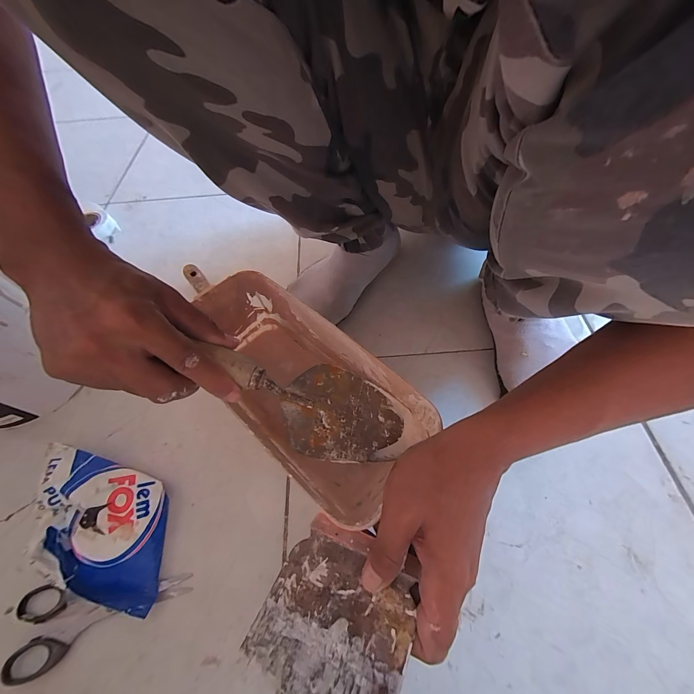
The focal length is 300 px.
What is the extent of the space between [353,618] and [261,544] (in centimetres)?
14.0

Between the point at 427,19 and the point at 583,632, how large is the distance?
0.484 m

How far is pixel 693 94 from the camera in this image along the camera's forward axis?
0.061 m

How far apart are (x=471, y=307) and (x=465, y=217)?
0.191m

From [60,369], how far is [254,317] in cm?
23.0

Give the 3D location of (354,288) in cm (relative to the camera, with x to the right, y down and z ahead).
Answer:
(1.0, -8.2, 42.8)

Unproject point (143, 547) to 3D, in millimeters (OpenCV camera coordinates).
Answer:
(-192, 190, 287)

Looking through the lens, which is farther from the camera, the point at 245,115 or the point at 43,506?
the point at 43,506

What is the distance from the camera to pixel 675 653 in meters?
0.248

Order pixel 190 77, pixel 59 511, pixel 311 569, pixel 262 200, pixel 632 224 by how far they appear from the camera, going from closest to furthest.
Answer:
pixel 632 224 < pixel 190 77 < pixel 311 569 < pixel 262 200 < pixel 59 511

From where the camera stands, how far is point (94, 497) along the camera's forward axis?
11.70 inches

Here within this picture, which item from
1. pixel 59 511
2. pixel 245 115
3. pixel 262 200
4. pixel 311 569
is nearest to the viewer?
pixel 245 115

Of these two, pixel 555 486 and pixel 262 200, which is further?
pixel 555 486

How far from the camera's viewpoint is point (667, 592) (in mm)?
268

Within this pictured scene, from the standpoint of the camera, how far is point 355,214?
13.97 inches

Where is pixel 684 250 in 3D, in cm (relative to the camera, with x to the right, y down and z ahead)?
(9.5, -2.7, 8.5)

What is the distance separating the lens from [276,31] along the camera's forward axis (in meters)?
0.162

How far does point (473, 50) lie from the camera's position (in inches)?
7.27

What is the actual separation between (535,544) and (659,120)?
34.7cm

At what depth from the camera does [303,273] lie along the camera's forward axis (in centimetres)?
46.0

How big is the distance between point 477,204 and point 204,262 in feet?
1.485

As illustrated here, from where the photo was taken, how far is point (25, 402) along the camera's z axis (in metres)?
0.363

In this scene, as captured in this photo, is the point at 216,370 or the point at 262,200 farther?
the point at 262,200
